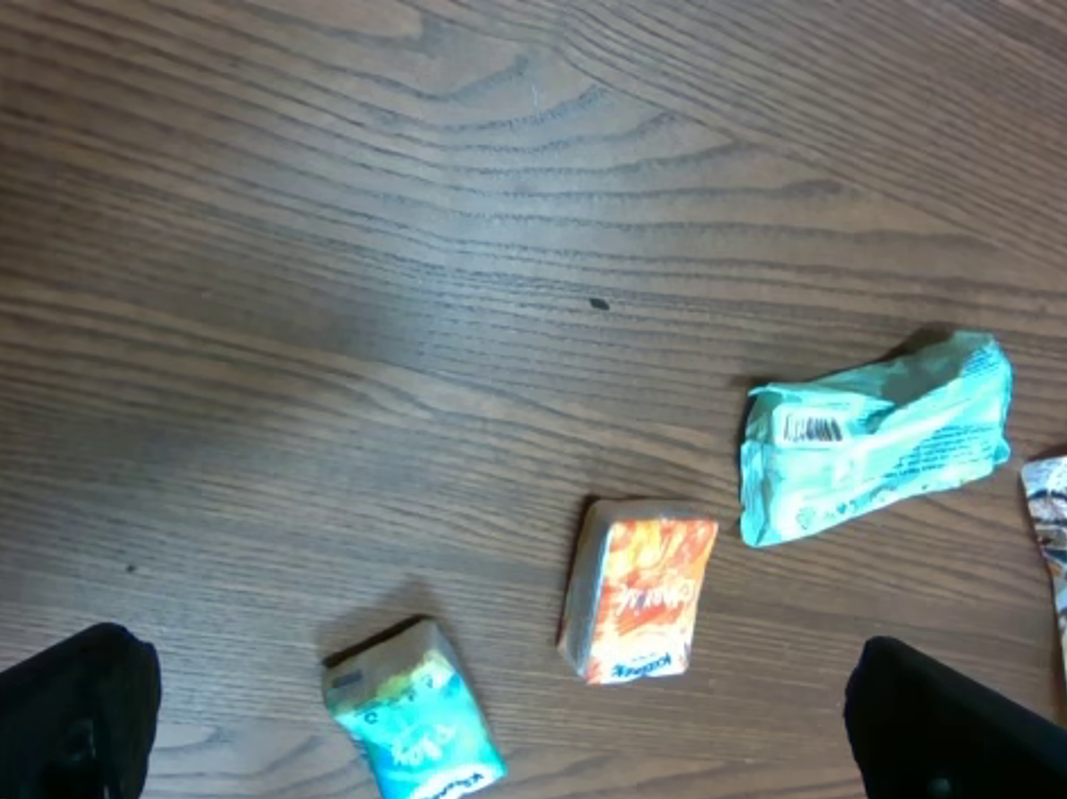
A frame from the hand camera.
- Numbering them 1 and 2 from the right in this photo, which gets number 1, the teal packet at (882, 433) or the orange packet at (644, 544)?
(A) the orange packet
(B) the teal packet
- B
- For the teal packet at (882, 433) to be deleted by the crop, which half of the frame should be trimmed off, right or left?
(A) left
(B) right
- B
